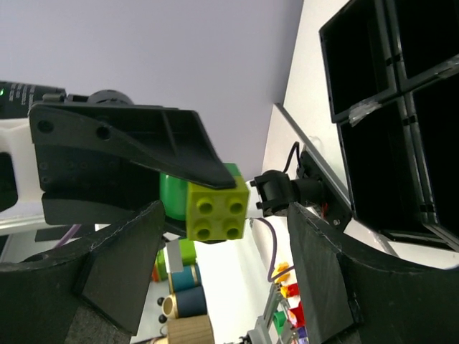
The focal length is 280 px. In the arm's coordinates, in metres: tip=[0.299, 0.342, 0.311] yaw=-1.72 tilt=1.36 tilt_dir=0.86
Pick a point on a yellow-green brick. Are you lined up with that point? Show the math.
Yellow-green brick: pixel (216, 210)
Where the gripper would land if lowered straight down: (224, 205)
Offset right in the picture ≈ 0.000 m
Offset up in the picture ≈ -0.002 m
Picture right, in the arm's axes = (cos(yaw), sin(yaw)) = (cos(-1.72), sin(-1.72)) = (-0.149, -0.989)
Picture up, in the arm's axes = (-sin(yaw), cos(yaw)) = (0.989, -0.149)
Move = offset right * picture right + offset up * picture up = 0.000 * (-0.149, -0.989) + (-0.002) * (0.989, -0.149) = (-0.002, 0.000) m
New position = tip + move = (0.299, 0.342) + (-0.002, 0.000) = (0.297, 0.342) m
Distance to move = sqrt((-0.002)^2 + 0.000^2) = 0.002 m
Lined up (within 0.02 m)? 0.002 < 0.02, so yes
